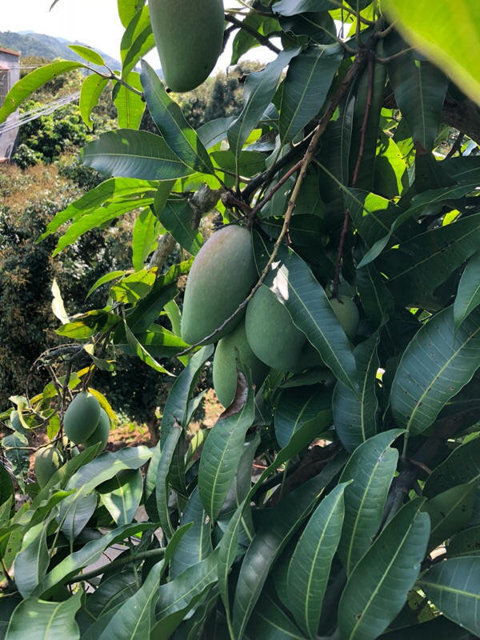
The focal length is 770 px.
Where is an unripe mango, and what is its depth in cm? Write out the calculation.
Pixel: (218, 284)
Edges: (194, 343), (241, 227)
Size in pixels = √((241 − 194)² + (343 − 227)²) = 125 px
True size ≈ 13.1 cm
Depth = focal length × true size / size in pixels = 770 × 13.1 / 125 = 80.7 cm
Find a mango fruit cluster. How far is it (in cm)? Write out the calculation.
Pixel: (252, 325)
Edges: (194, 261), (298, 371)
Size in pixels = √((298 − 194)² + (371 − 261)²) = 151 px
True size ≈ 15.8 cm
Depth = focal length × true size / size in pixels = 770 × 15.8 / 151 = 80.6 cm
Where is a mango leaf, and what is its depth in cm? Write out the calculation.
Pixel: (308, 309)
Edges: (257, 234), (358, 390)
Size in pixels = √((358 − 257)² + (390 − 234)²) = 186 px
True size ≈ 18.0 cm
Depth = focal length × true size / size in pixels = 770 × 18.0 / 186 = 74.5 cm
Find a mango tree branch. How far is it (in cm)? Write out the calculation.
Pixel: (297, 189)
Edges: (184, 354), (362, 54)
Size in pixels = √((362 − 184)² + (354 − 54)²) = 349 px
True size ≈ 35.1 cm
Depth = focal length × true size / size in pixels = 770 × 35.1 / 349 = 77.4 cm
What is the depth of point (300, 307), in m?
0.751
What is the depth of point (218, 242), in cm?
81.4
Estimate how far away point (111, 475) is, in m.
0.880
